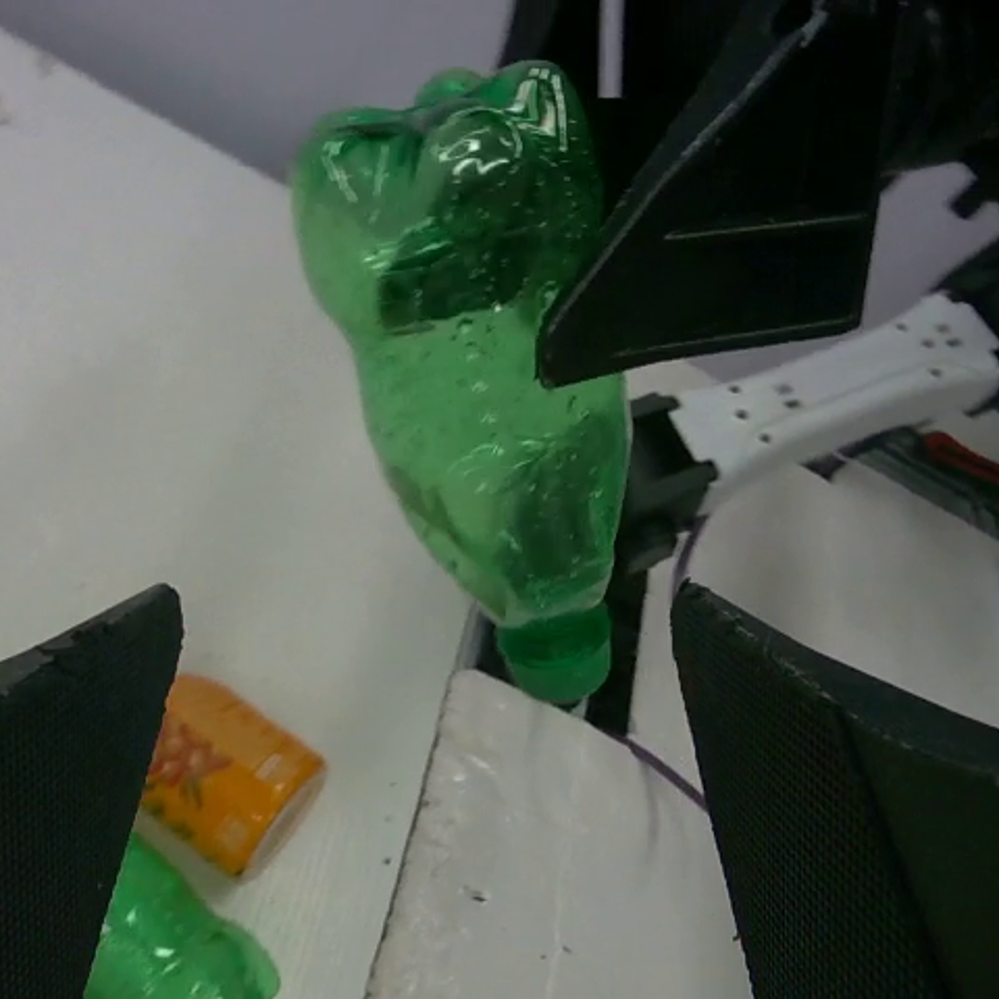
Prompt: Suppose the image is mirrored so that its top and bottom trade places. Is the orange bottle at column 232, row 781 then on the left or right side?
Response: left

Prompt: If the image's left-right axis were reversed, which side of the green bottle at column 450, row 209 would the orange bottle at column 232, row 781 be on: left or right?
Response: right

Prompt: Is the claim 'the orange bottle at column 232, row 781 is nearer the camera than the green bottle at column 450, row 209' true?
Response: no

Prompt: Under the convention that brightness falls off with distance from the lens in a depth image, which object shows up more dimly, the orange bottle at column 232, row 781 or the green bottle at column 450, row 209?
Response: the orange bottle

